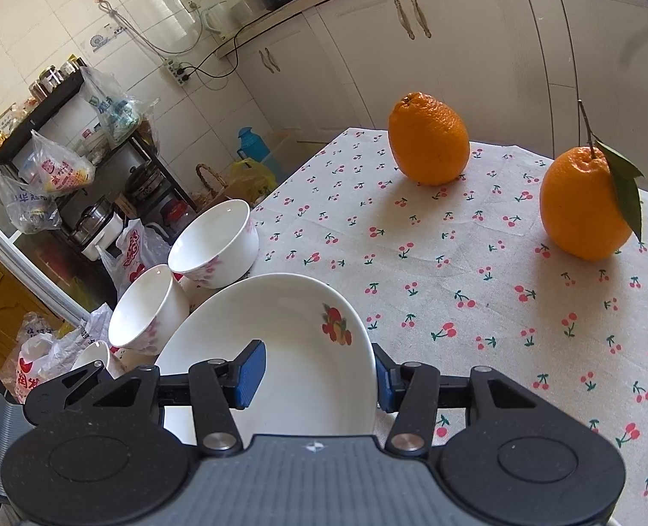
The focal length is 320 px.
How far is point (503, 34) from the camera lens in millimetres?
564

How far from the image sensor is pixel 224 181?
1401mm

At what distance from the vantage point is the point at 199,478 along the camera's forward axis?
43 millimetres

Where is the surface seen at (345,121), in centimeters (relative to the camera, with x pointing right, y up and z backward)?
(10.1, 64.4, -134.9)

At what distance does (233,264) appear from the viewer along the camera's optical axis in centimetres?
31.0

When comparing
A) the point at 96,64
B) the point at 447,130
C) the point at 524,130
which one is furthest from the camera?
the point at 96,64

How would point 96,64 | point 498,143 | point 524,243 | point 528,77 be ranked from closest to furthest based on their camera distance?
point 524,243, point 528,77, point 498,143, point 96,64

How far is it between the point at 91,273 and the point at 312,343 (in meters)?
1.51

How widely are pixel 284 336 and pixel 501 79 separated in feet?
3.02

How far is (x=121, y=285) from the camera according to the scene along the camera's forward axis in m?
1.17

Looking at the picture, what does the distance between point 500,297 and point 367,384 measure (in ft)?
0.47

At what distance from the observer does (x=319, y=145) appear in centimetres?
165.1

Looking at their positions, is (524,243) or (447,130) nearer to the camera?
(524,243)

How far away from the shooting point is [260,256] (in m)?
0.35

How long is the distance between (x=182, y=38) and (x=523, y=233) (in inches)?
73.85

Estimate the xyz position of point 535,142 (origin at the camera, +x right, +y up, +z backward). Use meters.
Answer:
(0.633, 0.366, -0.753)

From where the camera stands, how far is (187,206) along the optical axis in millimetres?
1426

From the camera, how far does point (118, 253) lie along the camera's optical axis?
1.23m

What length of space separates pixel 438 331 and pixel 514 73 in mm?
834

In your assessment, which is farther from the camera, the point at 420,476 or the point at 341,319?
the point at 341,319

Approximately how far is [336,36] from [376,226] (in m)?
1.03

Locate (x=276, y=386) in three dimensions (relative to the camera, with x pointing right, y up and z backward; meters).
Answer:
(-0.024, -0.064, -0.157)

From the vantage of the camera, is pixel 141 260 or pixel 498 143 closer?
pixel 498 143
